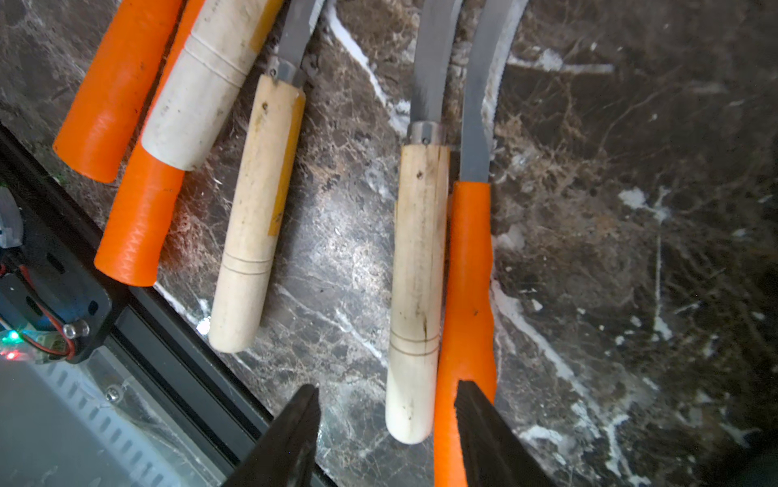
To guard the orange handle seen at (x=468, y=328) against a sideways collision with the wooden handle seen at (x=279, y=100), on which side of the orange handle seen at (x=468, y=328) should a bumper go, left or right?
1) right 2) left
2)
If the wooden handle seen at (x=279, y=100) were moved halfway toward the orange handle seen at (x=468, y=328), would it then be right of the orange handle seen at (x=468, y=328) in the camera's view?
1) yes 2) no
2)
